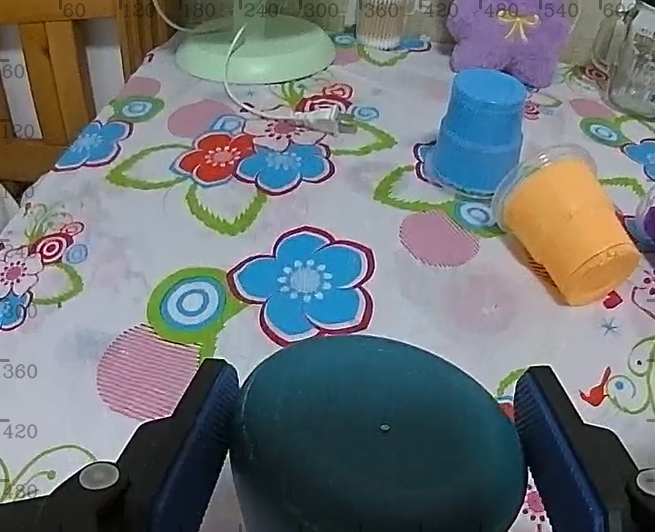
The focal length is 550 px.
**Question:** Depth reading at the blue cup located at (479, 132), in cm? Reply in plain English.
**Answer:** The camera is 35.5 centimetres from the blue cup located at (479, 132).

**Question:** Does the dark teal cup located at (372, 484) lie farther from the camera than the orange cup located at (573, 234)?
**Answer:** no

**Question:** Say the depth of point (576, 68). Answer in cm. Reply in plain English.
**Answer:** I'd say 61.3 centimetres.

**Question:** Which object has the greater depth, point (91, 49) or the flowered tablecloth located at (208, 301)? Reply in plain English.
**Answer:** Point (91, 49) is more distant.

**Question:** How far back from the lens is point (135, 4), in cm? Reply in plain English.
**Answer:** The depth is 58.6 centimetres.

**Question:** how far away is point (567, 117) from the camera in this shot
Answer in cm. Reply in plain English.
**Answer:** I'd estimate 50.5 centimetres.

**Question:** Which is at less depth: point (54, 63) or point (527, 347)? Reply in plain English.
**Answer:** point (527, 347)

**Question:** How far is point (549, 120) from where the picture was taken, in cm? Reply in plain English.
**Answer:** 49.5 centimetres, roughly.

